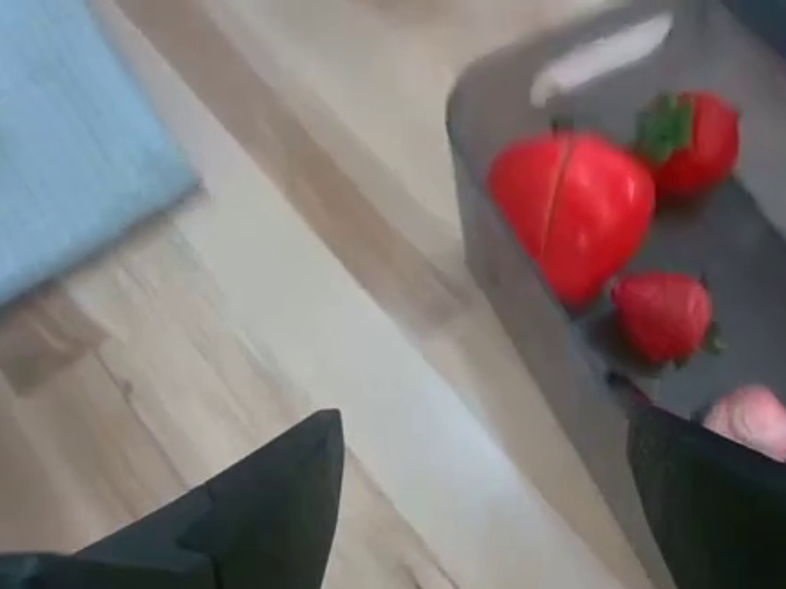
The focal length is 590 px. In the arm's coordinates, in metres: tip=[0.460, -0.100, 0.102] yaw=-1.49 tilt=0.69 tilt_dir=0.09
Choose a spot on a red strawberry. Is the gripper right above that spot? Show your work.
Red strawberry: at (660, 299)
Where the gripper would land: (463, 476)
Gap right in the picture ≈ 0.068 m
Gap up in the picture ≈ 0.058 m
Picture right, in the arm's axes = (cos(yaw), sin(yaw)) = (cos(-1.49), sin(-1.49)) = (0.081, -0.997)
Picture up, in the arm's axes = (-sin(yaw), cos(yaw)) = (0.997, 0.081)
Move = gap right * picture right + gap up * picture up = 0.068 * (0.081, -0.997) + 0.058 * (0.997, 0.081) = (0.063, -0.063) m
New position = tip + move = (0.460, -0.100) + (0.063, -0.063) = (0.523, -0.163) m
Distance to move = sqrt(0.063^2 + (-0.063)^2) = 0.089 m
Lined up (within 0.02 m)? 0.089 >= 0.02, so no
